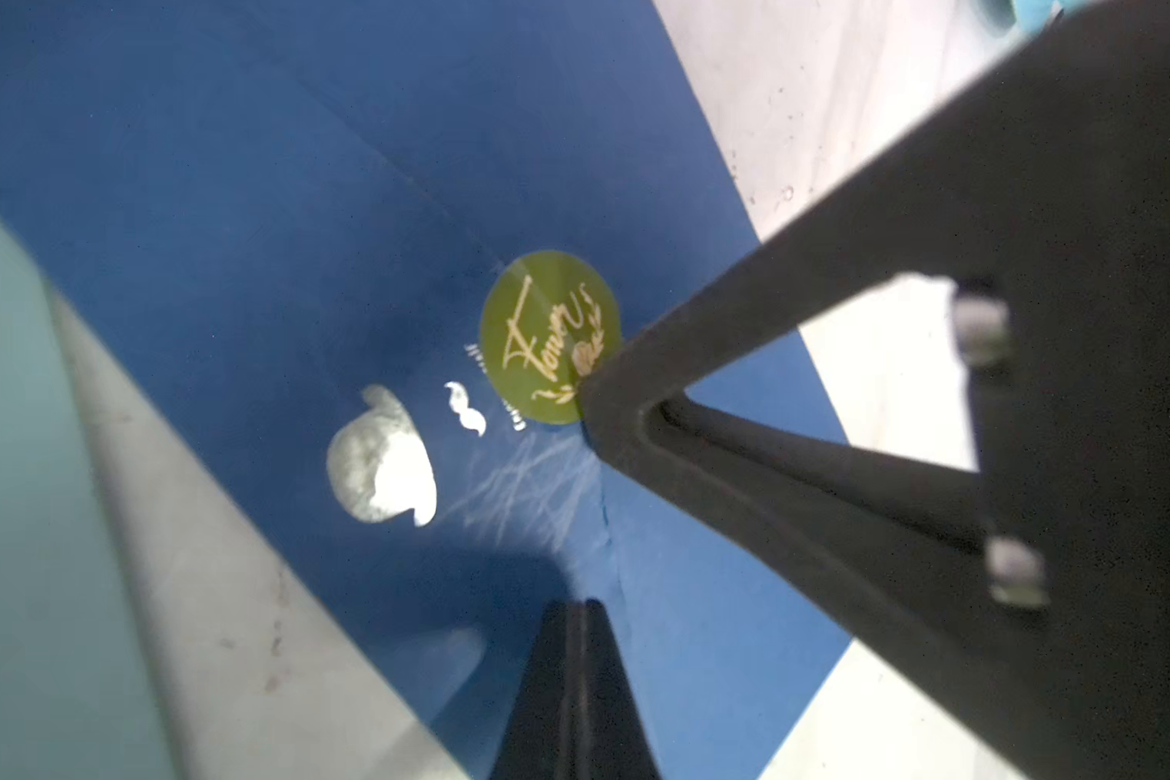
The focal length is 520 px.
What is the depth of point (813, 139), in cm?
12.9
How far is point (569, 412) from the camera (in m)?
0.098
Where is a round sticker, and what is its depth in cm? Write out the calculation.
Location: (552, 320)
Endpoints: (509, 403), (585, 263)
Apparent span = sqrt((585 - 509)^2 + (403 - 263)^2) = 159 px
Actual span ≈ 2.9 cm
Distance from the camera = focal length * actual span / apparent span = 520 * 2.9 / 159 = 9.5 cm
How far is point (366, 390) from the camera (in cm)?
8.3
